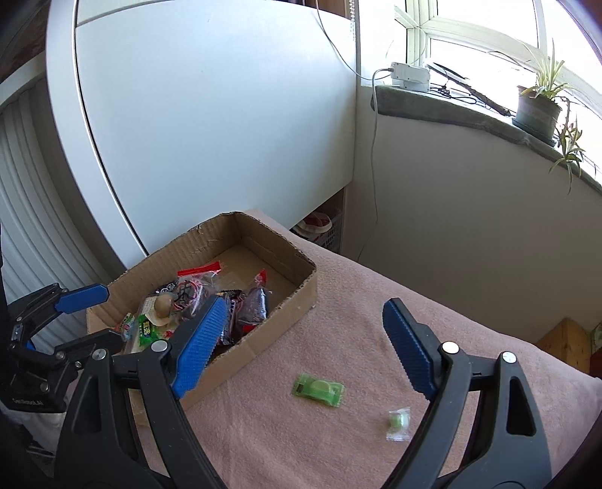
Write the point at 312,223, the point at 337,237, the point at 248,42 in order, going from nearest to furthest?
the point at 248,42 < the point at 312,223 < the point at 337,237

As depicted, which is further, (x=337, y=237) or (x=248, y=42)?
(x=337, y=237)

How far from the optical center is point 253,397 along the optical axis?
0.612ft

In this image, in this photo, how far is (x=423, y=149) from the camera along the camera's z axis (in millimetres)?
516

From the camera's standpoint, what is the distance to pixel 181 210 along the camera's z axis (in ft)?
1.061

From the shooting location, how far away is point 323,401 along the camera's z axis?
0.180m

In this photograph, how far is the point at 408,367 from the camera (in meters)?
0.076

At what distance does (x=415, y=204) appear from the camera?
0.610 m

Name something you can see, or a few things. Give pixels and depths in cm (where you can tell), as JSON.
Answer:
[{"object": "white panel", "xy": [211, 124], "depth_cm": 30.1}, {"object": "green wrapped snack", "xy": [319, 389], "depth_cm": 18.8}, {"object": "pink cloth", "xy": [433, 301]}, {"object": "white adapter", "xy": [410, 77], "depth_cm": 47.8}, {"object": "potted plant", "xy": [538, 109]}]

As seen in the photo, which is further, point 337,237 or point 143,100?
point 337,237

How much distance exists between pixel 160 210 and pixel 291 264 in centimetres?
20.9

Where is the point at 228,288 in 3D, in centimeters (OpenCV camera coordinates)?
(-9.5, 6.6, 28.6)

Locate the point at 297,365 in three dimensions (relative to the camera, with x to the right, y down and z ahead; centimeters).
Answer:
(-0.5, 13.2, 21.3)

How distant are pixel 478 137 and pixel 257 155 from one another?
1.680ft

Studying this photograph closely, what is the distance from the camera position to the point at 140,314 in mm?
209

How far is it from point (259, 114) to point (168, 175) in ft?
0.620

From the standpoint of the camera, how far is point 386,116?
539 millimetres

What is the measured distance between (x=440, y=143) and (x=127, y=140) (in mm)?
637
